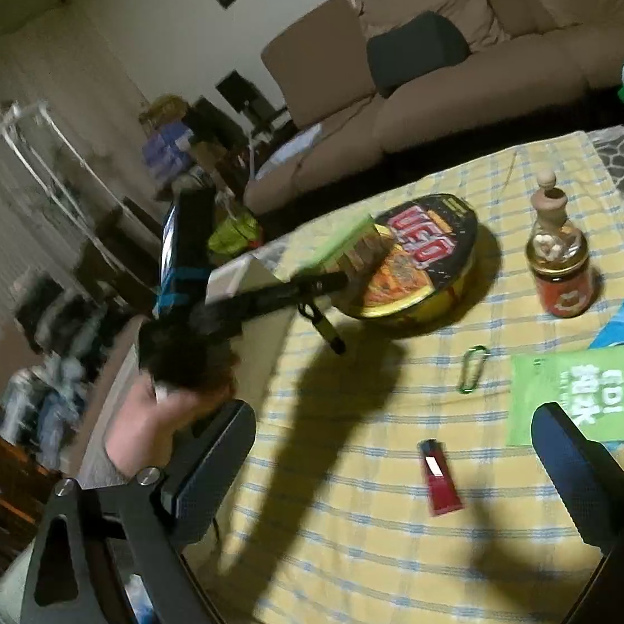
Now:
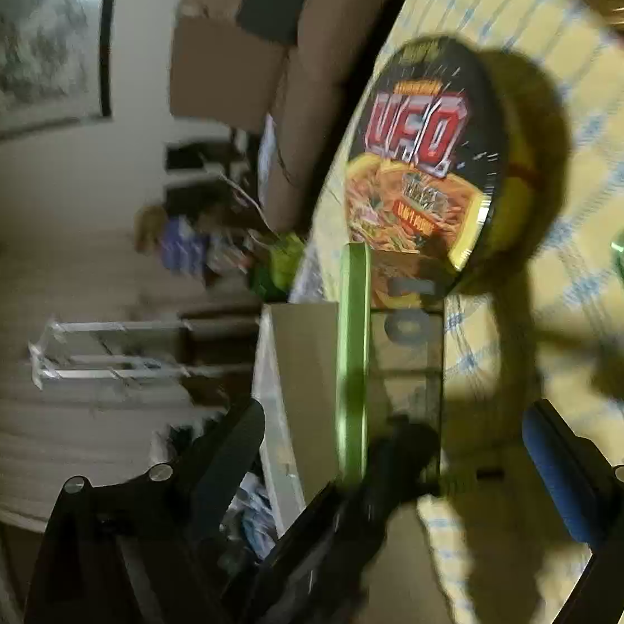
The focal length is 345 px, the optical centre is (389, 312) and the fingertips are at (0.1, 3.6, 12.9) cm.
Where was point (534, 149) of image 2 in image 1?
[465, 288]
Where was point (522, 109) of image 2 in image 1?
[474, 268]
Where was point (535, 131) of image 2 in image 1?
[473, 281]
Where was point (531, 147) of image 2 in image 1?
[465, 286]
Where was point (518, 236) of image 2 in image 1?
[428, 319]
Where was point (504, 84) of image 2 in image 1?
[480, 251]
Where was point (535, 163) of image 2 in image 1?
[461, 294]
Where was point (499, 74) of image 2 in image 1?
[482, 244]
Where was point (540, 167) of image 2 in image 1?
[462, 298]
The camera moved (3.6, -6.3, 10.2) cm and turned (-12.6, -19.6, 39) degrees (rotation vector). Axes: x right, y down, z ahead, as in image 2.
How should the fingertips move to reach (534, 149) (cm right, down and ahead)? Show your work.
Same point in image 1: (465, 288)
Lens distortion: too large to triangulate
Depth by eye: about 12.7 cm
Right of the camera: about 6.2 cm
Down from the camera: about -7.0 cm
Offset = (right, down, depth) - fingertips = (6.2, -7.0, 12.7) - (0.1, 3.6, 12.9) = (6.1, -10.6, -0.2) cm
Between the fingers? no
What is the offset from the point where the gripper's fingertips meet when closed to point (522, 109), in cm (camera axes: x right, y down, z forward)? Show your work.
Same point in image 1: (474, 268)
Lens distortion: too large to triangulate
Depth by eye: about 12.9 cm
Right of the camera: about 6.0 cm
Down from the camera: about -9.2 cm
Offset = (right, down, depth) - fingertips = (6.0, -9.2, 12.9) - (0.1, 3.6, 12.9) = (5.9, -12.8, 0.0) cm
Between the fingers? no
